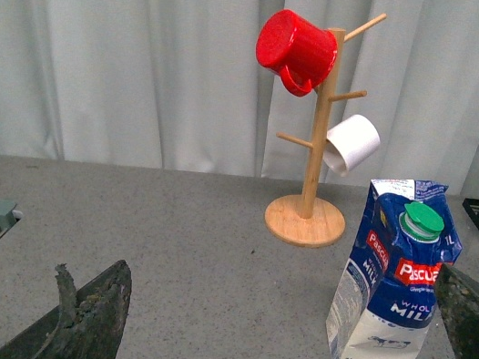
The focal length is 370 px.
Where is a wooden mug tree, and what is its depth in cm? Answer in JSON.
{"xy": [302, 220], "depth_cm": 58.7}
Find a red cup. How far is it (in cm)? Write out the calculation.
Position in the image: (298, 51)
Endpoints: (267, 21), (325, 77)
Size in pixels = √((325 - 267)² + (77 - 21)²) = 81 px
Real size ≈ 9.4 cm
Distance = focal length · real size / size in pixels = 370 · 9.4 / 81 = 42.9 cm
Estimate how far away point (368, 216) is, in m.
0.327
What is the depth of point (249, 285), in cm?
47.8
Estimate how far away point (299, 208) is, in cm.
59.4
